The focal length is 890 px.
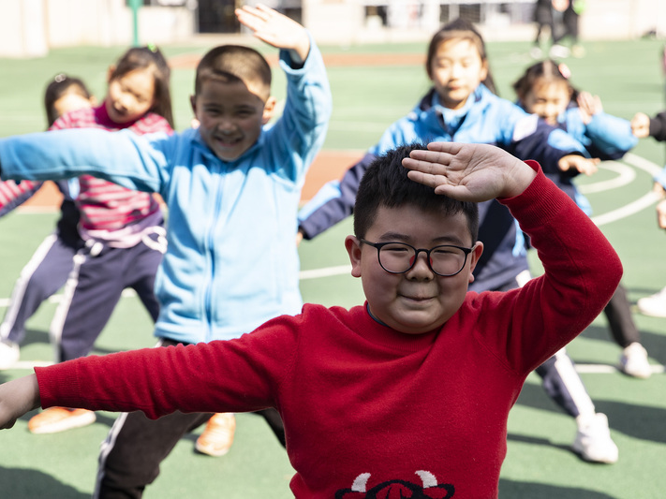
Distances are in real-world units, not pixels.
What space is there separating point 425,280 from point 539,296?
279mm

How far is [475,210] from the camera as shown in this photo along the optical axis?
2.11 meters

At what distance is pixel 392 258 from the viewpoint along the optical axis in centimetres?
202

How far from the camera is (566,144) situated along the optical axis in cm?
374

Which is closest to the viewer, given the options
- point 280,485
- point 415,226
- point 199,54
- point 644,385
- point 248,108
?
point 415,226

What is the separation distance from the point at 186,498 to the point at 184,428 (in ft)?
3.13

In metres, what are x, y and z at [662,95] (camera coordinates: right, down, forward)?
(7.05, -3.31, 19.08)

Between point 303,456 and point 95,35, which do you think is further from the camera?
point 95,35

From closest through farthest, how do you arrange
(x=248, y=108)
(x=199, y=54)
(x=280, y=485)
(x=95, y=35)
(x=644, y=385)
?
(x=248, y=108), (x=280, y=485), (x=644, y=385), (x=199, y=54), (x=95, y=35)

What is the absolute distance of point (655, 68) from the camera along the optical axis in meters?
24.5

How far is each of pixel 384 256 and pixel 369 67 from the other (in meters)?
24.5

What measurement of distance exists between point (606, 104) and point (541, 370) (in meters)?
14.6

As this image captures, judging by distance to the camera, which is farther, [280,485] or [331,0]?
[331,0]

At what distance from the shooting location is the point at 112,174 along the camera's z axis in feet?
10.7

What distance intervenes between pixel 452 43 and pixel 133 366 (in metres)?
2.62

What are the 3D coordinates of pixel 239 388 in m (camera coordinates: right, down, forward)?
(-0.22, 0.33, 2.12)

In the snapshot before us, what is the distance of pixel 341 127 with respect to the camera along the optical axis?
15610 millimetres

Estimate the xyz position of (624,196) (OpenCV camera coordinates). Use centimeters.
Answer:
(338, -62, 1034)

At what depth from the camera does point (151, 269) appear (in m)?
4.70

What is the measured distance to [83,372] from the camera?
204 centimetres

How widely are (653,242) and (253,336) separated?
6989 millimetres

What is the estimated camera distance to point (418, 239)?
6.58 ft

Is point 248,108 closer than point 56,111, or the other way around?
point 248,108
